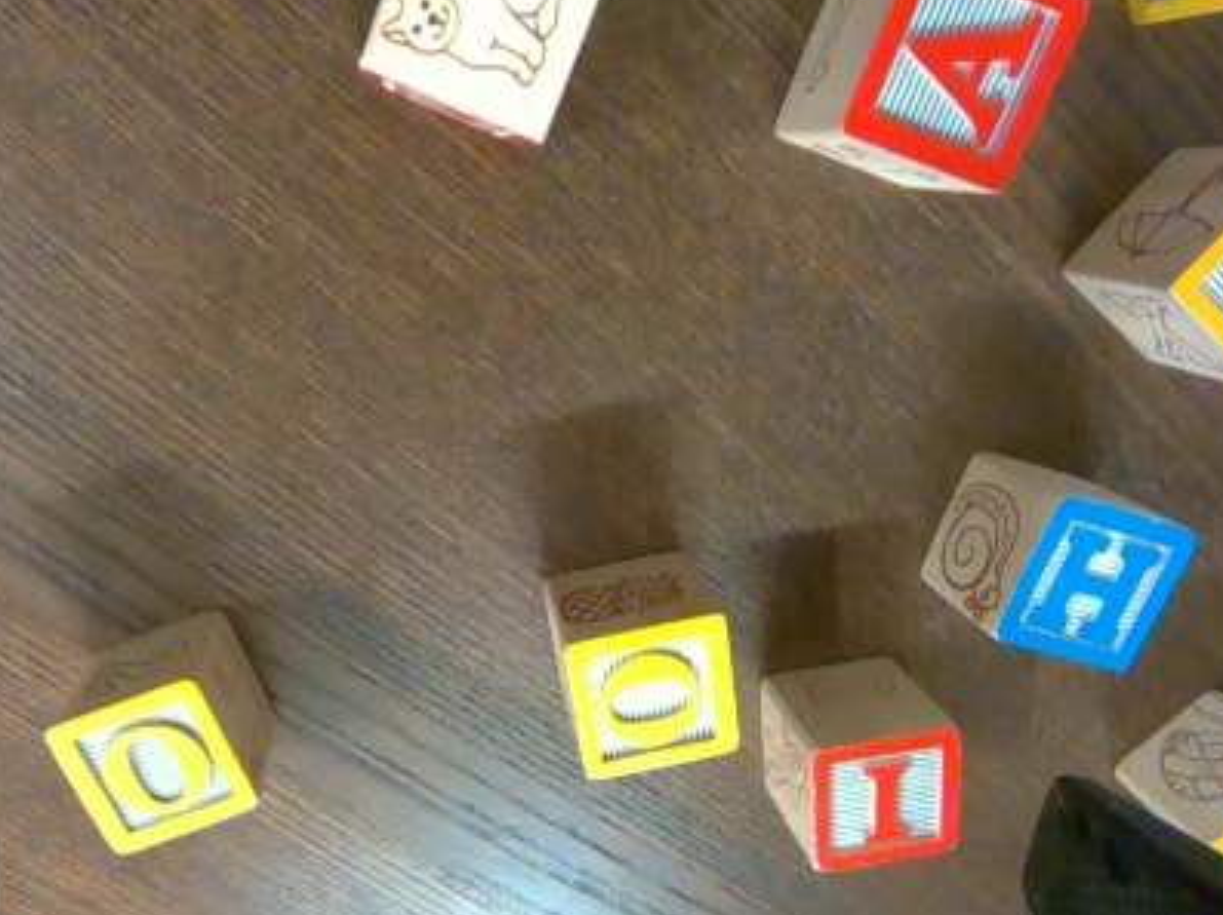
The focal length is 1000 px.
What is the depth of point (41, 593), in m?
0.20
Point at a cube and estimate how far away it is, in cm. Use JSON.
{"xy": [965, 72], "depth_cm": 15.4}
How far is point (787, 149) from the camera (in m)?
0.19
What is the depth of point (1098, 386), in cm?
20.7
